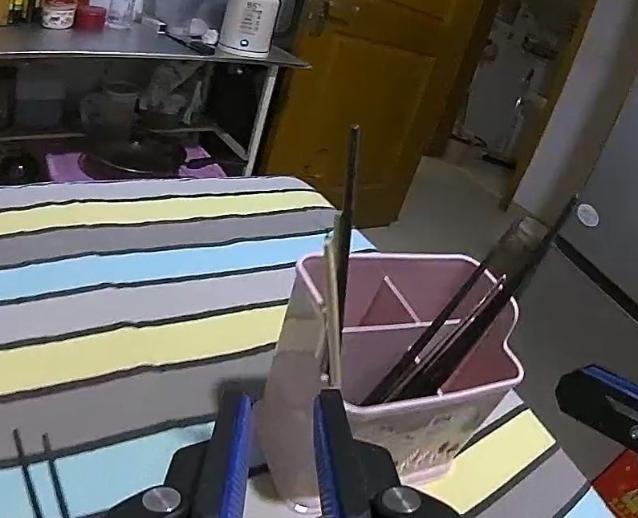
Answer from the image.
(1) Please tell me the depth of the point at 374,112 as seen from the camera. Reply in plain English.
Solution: Close to 6.0 ft.
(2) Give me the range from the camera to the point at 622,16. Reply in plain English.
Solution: Close to 7.2 ft.
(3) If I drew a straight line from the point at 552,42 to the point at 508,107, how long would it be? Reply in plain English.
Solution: It's about 2.3 ft.
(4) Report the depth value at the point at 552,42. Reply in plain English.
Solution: 11.3 ft or so.
